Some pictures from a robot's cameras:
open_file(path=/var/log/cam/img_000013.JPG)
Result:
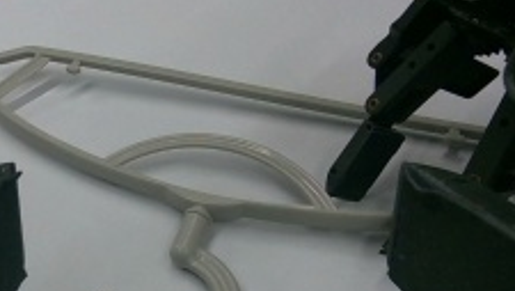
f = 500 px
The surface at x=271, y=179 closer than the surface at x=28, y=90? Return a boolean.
true
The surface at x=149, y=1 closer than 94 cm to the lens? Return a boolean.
true
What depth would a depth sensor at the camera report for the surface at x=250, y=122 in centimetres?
about 30.9 cm
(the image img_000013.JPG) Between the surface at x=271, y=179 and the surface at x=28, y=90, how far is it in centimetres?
about 18.0 cm
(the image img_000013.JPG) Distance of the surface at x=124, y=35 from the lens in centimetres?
about 38.4 cm
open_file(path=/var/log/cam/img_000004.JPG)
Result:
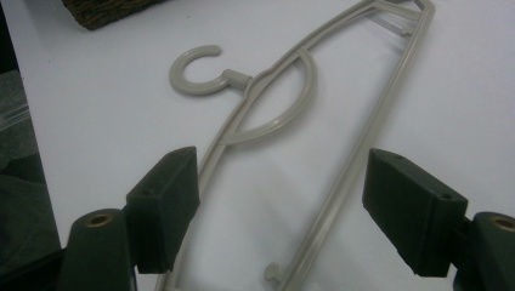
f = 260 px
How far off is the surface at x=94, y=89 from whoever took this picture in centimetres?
about 23.9 cm
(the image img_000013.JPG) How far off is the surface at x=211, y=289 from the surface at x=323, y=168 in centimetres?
about 10.2 cm
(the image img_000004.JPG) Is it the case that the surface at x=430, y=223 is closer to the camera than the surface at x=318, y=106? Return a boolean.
true
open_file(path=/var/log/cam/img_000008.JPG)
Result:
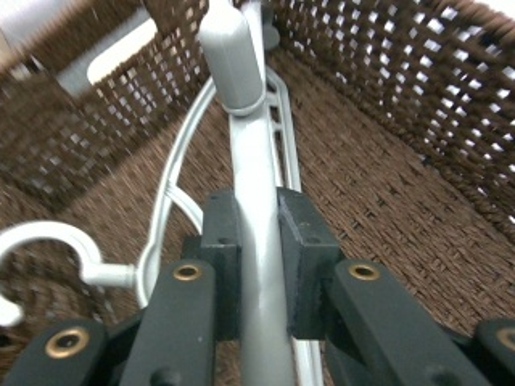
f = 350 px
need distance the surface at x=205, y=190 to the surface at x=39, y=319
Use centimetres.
about 13.9 cm
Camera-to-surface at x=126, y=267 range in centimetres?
about 22.4 cm
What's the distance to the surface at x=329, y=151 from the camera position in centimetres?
about 26.3 cm
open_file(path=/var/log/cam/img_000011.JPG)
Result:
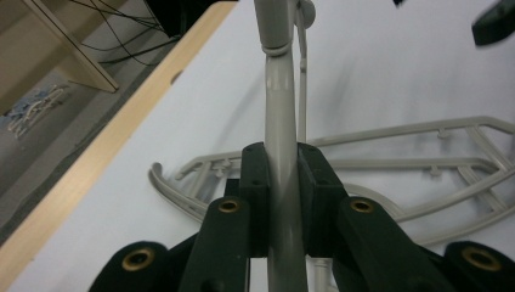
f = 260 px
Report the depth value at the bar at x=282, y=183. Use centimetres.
about 9.5 cm
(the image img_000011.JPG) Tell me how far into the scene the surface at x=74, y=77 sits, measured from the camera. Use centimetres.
about 174.5 cm
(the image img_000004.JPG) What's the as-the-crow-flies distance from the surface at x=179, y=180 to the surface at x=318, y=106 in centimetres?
about 15.8 cm
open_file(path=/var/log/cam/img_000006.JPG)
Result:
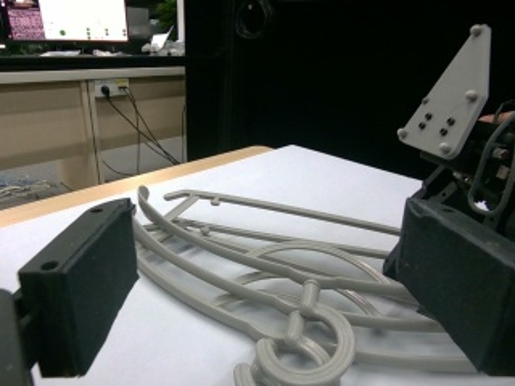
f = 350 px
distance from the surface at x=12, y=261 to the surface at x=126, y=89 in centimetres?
about 149.3 cm
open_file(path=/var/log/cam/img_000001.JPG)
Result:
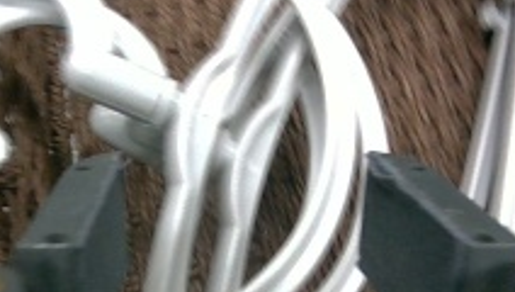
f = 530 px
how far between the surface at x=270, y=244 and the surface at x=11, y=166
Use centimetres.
about 9.8 cm
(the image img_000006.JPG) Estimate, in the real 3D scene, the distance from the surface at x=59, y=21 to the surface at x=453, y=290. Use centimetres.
about 216.7 cm
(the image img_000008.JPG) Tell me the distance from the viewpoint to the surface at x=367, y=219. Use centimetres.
about 23.9 cm
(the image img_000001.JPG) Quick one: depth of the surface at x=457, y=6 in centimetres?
about 24.3 cm
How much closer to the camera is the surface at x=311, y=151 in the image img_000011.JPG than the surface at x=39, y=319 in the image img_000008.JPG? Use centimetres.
7.8 cm
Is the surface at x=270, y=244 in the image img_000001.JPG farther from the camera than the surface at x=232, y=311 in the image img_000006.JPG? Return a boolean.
false
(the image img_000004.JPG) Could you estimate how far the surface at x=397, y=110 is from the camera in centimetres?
about 20.4 cm
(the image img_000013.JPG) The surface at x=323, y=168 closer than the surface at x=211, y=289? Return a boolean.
false
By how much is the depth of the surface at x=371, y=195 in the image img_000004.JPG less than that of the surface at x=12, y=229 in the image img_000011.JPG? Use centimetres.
118.5 cm
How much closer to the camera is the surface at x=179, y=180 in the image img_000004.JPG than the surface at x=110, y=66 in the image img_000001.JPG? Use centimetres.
5.2 cm
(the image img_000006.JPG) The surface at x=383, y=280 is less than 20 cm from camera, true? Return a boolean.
false
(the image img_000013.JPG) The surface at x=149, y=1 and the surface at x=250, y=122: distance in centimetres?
about 19.0 cm
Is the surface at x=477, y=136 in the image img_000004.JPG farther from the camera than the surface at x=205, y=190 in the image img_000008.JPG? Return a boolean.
false
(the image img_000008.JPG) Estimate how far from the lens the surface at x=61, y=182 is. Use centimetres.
about 28.2 cm
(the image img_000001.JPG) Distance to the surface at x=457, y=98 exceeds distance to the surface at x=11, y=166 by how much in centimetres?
about 6.6 cm
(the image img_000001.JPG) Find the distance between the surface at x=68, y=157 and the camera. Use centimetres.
about 21.4 cm
